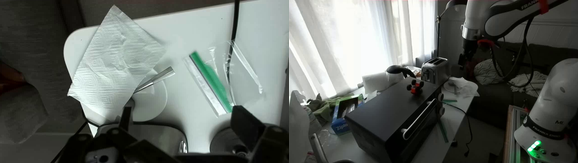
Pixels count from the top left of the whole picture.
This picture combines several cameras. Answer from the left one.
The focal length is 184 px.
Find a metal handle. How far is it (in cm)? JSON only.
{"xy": [158, 79], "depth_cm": 42.9}
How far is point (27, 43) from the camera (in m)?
0.946
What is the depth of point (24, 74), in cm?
105.1
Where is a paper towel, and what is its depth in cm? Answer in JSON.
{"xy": [115, 63], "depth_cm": 43.6}
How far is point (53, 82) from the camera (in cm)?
103.3
